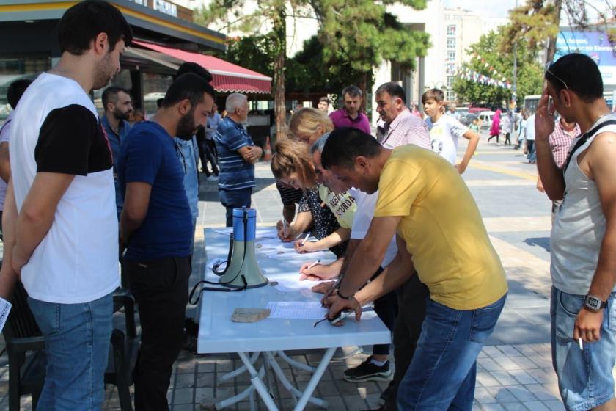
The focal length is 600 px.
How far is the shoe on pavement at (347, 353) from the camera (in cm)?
393.6
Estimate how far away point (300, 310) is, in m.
2.527
